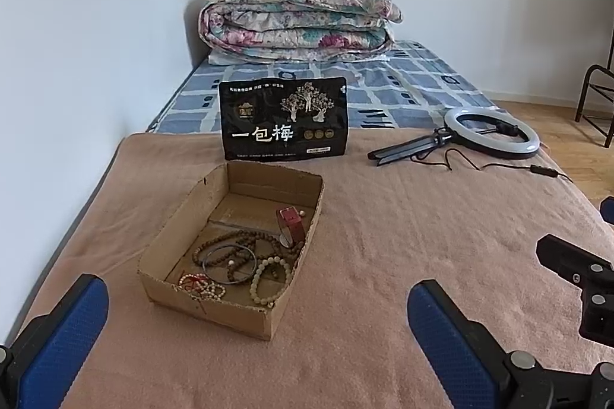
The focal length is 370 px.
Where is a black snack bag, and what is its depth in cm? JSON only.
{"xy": [284, 120], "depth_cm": 66.1}
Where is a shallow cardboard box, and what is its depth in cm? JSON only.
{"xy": [194, 301], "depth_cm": 36.7}
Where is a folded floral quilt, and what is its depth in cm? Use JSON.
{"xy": [298, 19], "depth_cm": 121.8}
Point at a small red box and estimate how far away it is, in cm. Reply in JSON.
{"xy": [292, 224], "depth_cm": 45.6}
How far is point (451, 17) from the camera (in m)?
1.548
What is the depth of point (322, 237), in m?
0.511
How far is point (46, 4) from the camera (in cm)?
46.4
